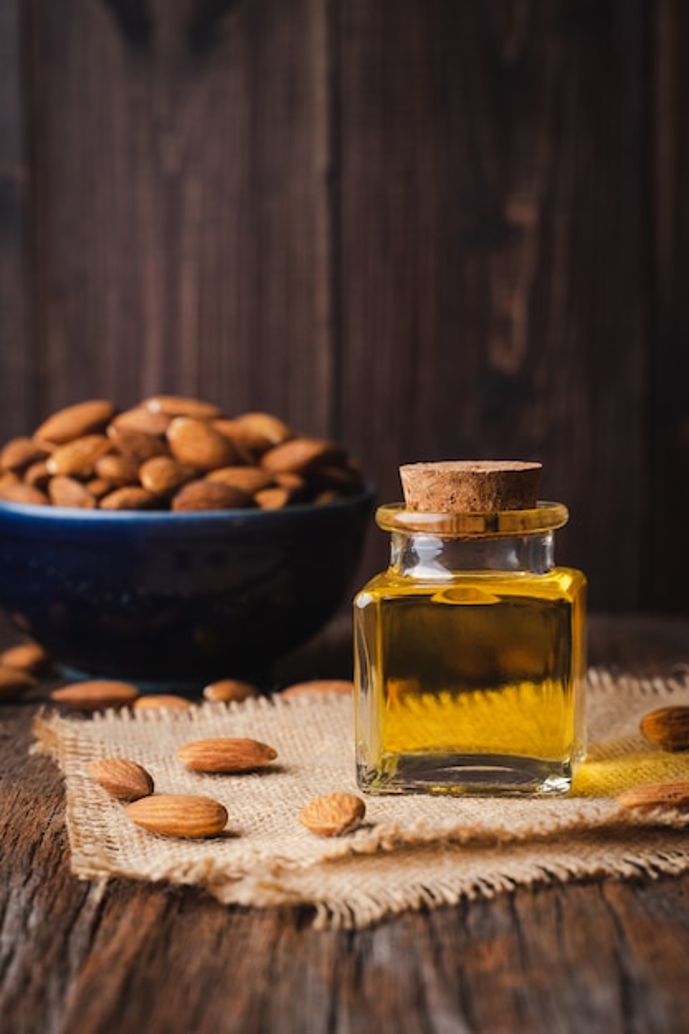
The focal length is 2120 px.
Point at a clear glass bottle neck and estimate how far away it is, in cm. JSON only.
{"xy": [470, 555], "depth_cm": 49.3}
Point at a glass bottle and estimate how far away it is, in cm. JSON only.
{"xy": [470, 656], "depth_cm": 48.7}
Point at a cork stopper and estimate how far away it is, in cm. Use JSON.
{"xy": [470, 486], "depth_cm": 49.0}
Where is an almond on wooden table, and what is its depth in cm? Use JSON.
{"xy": [179, 815], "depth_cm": 46.5}
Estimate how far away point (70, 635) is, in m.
0.61
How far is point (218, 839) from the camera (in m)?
0.46
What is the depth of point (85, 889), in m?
0.45
